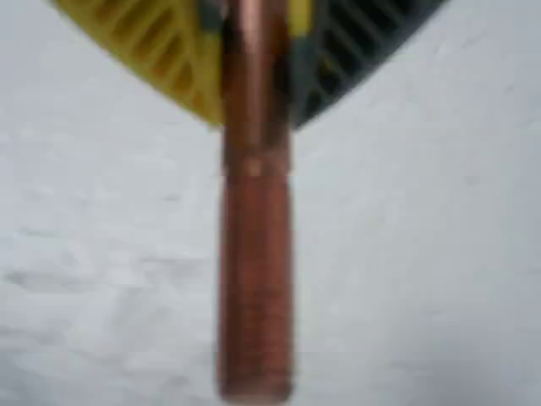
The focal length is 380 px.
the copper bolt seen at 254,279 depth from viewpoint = 97 mm
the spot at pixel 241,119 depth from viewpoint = 98 mm
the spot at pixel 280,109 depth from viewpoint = 99 mm
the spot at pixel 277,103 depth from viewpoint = 99 mm
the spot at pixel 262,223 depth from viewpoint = 98 mm
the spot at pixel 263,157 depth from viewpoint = 98 mm
